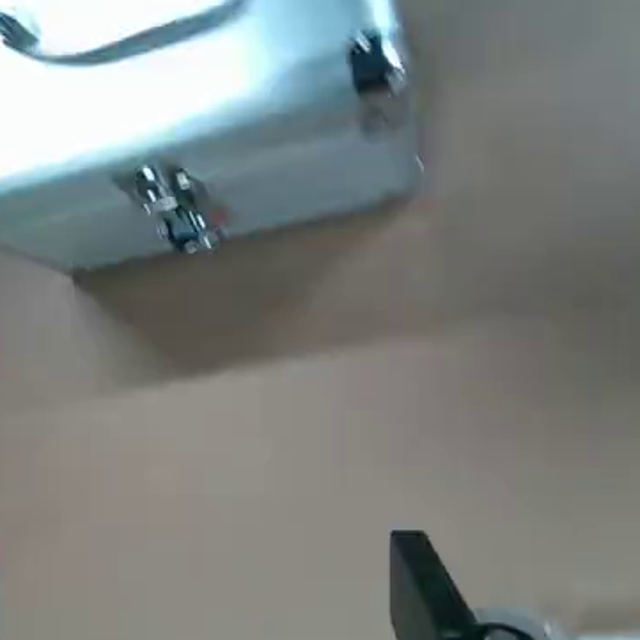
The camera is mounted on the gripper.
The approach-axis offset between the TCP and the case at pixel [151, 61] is 16.5 centimeters.
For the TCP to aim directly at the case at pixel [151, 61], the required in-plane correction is 2.9 centimeters left and 14.2 centimeters up.
